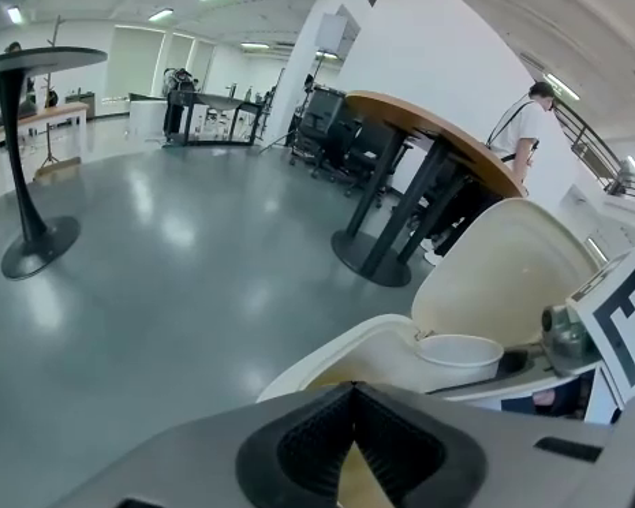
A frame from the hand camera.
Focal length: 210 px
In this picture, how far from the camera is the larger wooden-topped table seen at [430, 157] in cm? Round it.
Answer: 74 centimetres
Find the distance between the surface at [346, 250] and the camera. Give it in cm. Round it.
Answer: 120 centimetres
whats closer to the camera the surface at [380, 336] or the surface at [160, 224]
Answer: the surface at [380, 336]
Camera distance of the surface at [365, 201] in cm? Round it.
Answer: 126 centimetres
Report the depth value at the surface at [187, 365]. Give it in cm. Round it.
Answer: 48 centimetres
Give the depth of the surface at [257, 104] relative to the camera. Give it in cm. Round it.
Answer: 235 centimetres
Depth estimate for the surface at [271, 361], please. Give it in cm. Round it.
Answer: 57 centimetres
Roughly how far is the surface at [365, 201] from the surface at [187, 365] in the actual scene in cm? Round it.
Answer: 119 centimetres
